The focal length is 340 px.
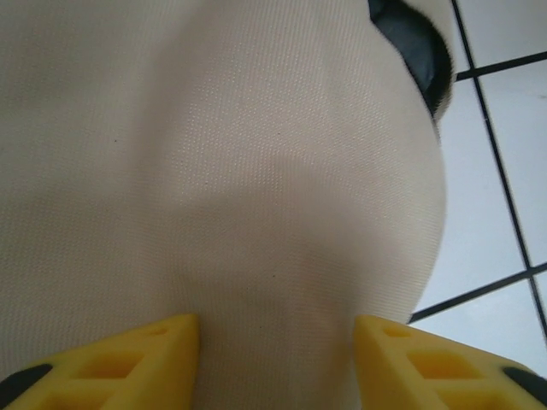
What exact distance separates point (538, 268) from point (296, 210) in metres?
0.14

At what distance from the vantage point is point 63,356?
0.221 ft

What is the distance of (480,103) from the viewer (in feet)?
0.53

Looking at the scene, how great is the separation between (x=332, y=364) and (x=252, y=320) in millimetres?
26

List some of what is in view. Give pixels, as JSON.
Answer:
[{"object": "beige cloth", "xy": [256, 171]}]

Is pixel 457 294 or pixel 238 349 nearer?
pixel 238 349

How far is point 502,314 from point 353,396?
105 mm

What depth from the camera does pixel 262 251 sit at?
0.304 feet

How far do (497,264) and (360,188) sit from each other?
0.350ft

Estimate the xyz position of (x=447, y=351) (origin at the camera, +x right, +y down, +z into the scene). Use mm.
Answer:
(37, 31, 71)

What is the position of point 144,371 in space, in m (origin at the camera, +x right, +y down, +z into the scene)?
(-0.024, 0.031, 0.063)

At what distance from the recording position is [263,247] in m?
0.09

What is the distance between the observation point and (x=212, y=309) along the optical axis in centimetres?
9.5

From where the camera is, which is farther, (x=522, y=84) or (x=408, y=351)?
(x=522, y=84)

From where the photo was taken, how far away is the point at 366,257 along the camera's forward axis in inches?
3.89

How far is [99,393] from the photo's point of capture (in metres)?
0.06

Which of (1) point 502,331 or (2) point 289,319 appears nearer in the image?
(2) point 289,319

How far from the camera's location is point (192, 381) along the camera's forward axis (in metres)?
0.09
